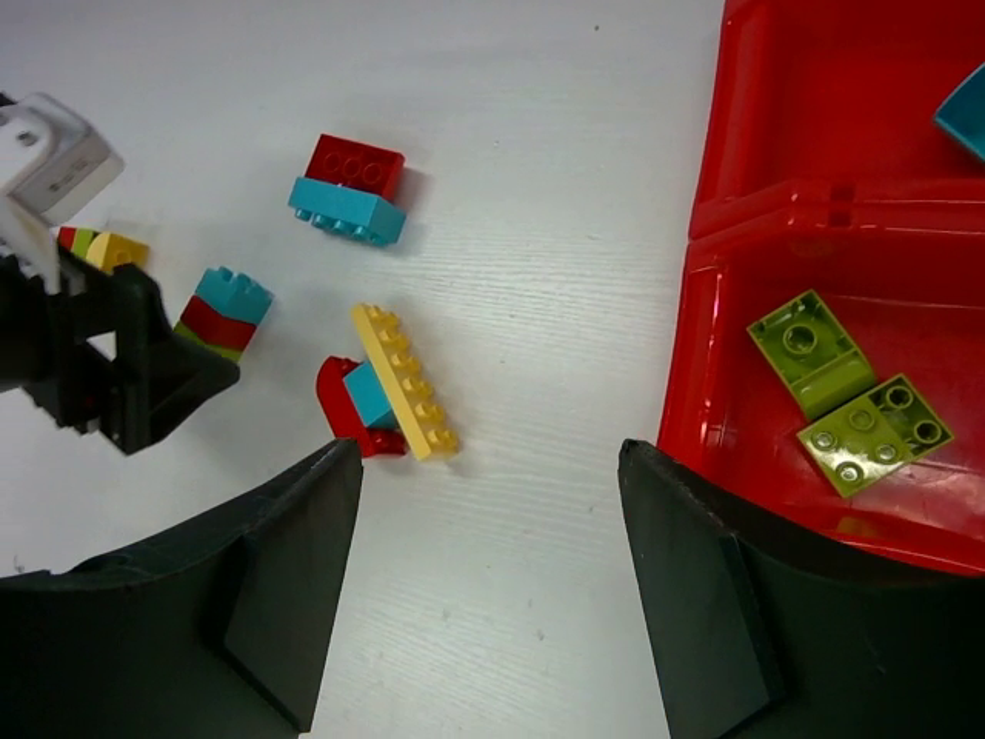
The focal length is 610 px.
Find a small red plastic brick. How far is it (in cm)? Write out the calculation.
Location: (374, 442)
Endpoints: (324, 364), (379, 453)
Apparent size = sqrt((379 - 324)^2 + (453 - 364)^2) = 105 px
Real size: about 6.0 cm
Depth = focal length * real size / apparent size = 610 * 6.0 / 105 = 34.9 cm
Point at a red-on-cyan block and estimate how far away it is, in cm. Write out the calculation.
Location: (347, 162)
Endpoints: (349, 187), (361, 143)
Apparent size = sqrt((361 - 349)^2 + (187 - 143)^2) = 46 px
Real size: about 2.9 cm
Depth = focal length * real size / apparent size = 610 * 2.9 / 46 = 38.5 cm
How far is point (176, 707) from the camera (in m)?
0.07
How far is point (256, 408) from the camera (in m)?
0.39
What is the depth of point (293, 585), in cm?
10.2
